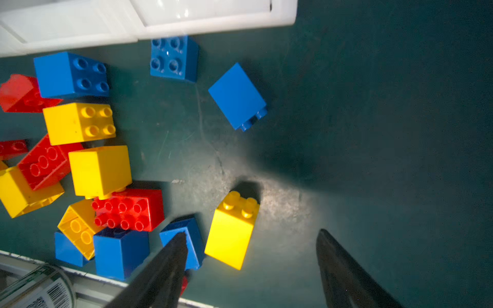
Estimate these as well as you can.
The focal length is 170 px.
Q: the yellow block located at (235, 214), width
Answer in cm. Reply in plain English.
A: About 3.2 centimetres, judging by the image.
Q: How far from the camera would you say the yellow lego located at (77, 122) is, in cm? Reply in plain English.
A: Looks like 15.1 centimetres.
